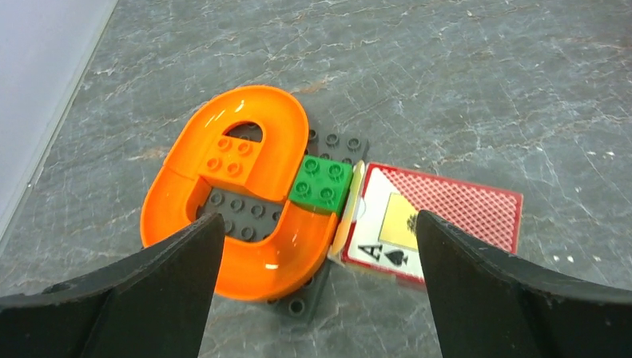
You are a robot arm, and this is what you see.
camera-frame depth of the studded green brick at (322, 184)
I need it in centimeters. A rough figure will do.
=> 21 cm.
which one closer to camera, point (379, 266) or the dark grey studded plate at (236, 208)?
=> Point (379, 266).
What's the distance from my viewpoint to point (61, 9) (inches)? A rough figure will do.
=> 16 in.
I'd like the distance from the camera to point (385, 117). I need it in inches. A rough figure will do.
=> 10 in.
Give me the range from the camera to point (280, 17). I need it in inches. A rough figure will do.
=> 13 in.
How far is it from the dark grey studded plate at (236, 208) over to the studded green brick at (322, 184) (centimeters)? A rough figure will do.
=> 6 cm.
